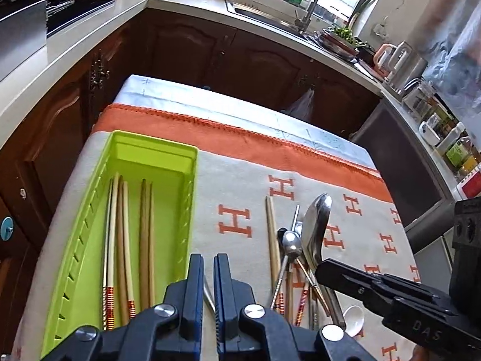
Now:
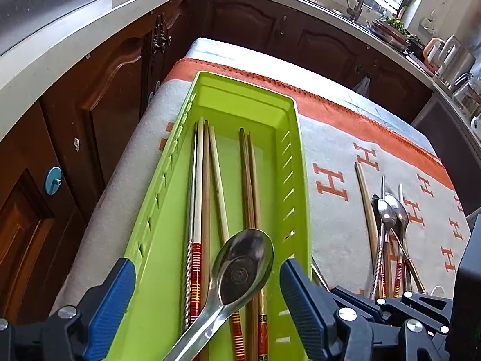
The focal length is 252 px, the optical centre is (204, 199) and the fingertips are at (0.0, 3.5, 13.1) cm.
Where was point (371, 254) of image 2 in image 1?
[271, 285]
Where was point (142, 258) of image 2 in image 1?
[70, 300]
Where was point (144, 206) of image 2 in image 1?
[62, 265]
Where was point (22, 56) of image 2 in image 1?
out of view
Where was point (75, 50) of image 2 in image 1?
[9, 125]
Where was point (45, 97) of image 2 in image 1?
out of view
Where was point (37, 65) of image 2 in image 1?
out of view
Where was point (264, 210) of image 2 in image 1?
[165, 255]
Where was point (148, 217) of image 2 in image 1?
[68, 272]
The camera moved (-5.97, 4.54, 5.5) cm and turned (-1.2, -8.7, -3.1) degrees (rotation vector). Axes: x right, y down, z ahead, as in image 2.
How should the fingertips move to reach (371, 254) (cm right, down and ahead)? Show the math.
In image 1: (271, 285)
Lens distortion: too large to triangulate
Estimated depth ≈ 22.5 cm
Right of the camera ≈ 18.2 cm
Down from the camera ≈ 6.0 cm
From the fingertips = (right, down, depth) - fingertips = (18.2, 6.0, 22.5) - (0.0, 3.5, 13.1) = (18.2, 2.5, 9.4) cm
Would the fingertips close on that exact spot? no
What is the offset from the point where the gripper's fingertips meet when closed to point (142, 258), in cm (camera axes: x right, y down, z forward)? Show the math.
In image 1: (70, 300)
Lens distortion: too large to triangulate
Estimated depth ≈ 16.9 cm
Right of the camera ≈ -4.3 cm
Down from the camera ≈ 4.1 cm
From the fingertips = (right, down, depth) - fingertips = (-4.3, 4.1, 16.9) - (0.0, 3.5, 13.1) = (-4.3, 0.6, 3.8) cm
Would the fingertips close on that exact spot? no
